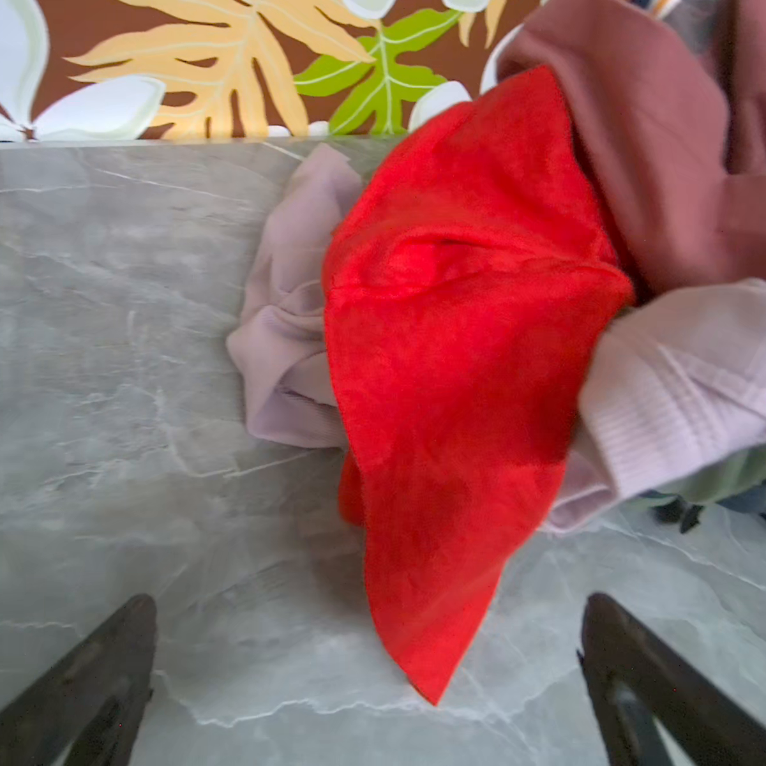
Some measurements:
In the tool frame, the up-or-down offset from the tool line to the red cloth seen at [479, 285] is 46 mm up.
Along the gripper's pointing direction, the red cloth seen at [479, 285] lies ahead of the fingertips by 93 mm.
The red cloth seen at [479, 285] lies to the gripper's right.
